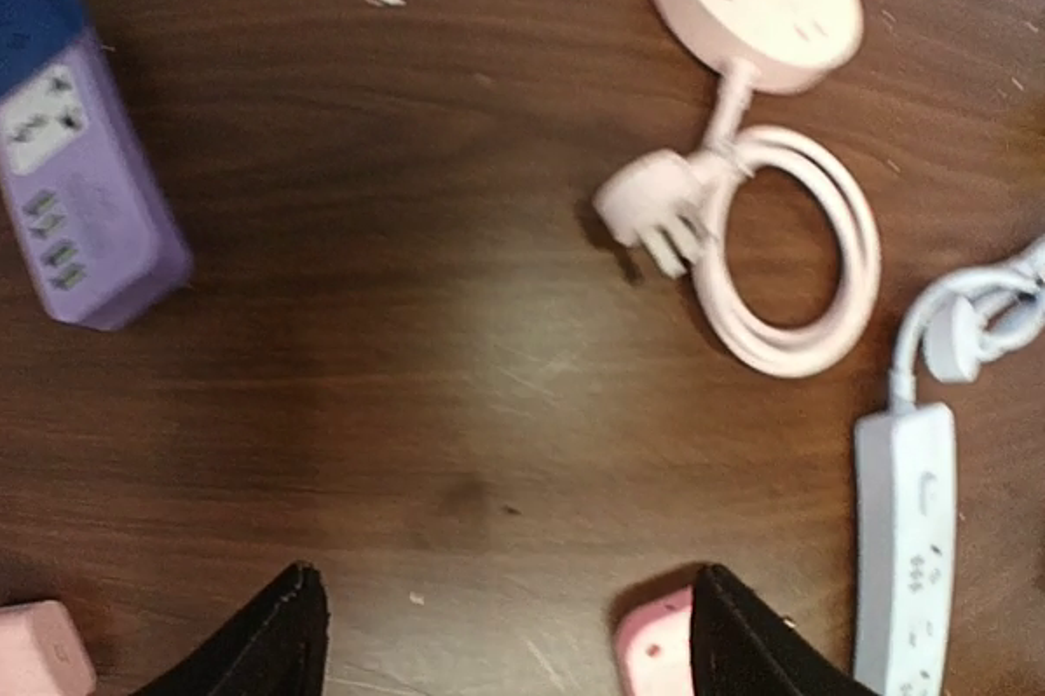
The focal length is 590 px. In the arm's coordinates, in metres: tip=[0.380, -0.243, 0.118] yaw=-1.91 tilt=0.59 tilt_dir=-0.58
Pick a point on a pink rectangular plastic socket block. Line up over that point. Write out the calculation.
Pink rectangular plastic socket block: pixel (651, 642)
Where the gripper would land: (457, 487)
Offset right in the image: about 0.072 m
Offset up in the image: about -0.063 m
Image right, in the arm's axes = (cos(yaw), sin(yaw)) = (cos(-1.91), sin(-1.91)) = (-0.333, -0.943)
Image up, in the arm's axes = (-sin(yaw), cos(yaw)) = (0.943, -0.333)
Move = offset right * image right + offset up * image up = 0.072 * (-0.333, -0.943) + (-0.063) * (0.943, -0.333) = (-0.083, -0.047) m
Goal = tip + move = (0.380, -0.243) + (-0.083, -0.047) = (0.297, -0.290) m
Distance to move = sqrt((-0.083)^2 + (-0.047)^2) = 0.095 m
Already lined up (within 0.02 m)? 0.095 >= 0.02, so no
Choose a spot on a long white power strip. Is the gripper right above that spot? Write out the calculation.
Long white power strip: pixel (981, 313)
Where the gripper would land: (457, 487)
Offset right in the image: about 0.248 m
Offset up in the image: about 0.064 m
Image right, in the arm's axes = (cos(yaw), sin(yaw)) = (cos(-1.91), sin(-1.91)) = (-0.333, -0.943)
Image up, in the arm's axes = (-sin(yaw), cos(yaw)) = (0.943, -0.333)
Move = offset right * image right + offset up * image up = 0.248 * (-0.333, -0.943) + 0.064 * (0.943, -0.333) = (-0.022, -0.255) m
Goal = tip + move = (0.380, -0.243) + (-0.022, -0.255) = (0.358, -0.498) m
Distance to move = sqrt((-0.022)^2 + (-0.255)^2) = 0.256 m
Lined up (within 0.02 m)? 0.256 >= 0.02, so no
